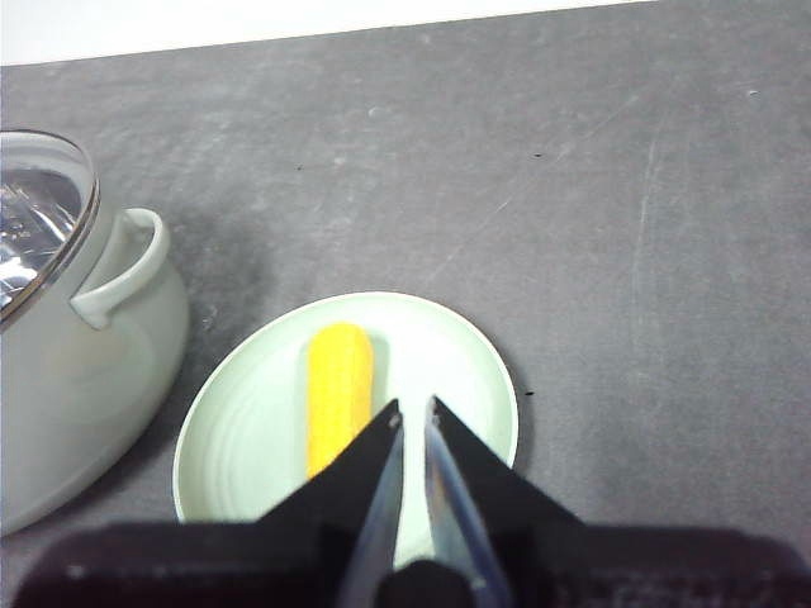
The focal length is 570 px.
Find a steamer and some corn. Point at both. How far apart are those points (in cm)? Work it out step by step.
Steamer: pixel (76, 367), depth: about 30.2 cm
Corn: pixel (338, 393), depth: about 32.9 cm
Gap in the image plane: about 13.5 cm
Depth gap = 32.9 - 30.2 = 2.7 cm
Straight-line distance = sqrt(gap in the image plane^2 + depth gap^2) = sqrt(13.5^2 + 2.7^2) = 13.8 cm
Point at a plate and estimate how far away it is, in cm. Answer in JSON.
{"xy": [241, 431], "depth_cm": 36.3}
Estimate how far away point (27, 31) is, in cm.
80.2
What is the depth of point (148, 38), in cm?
78.7
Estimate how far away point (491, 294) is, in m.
0.412
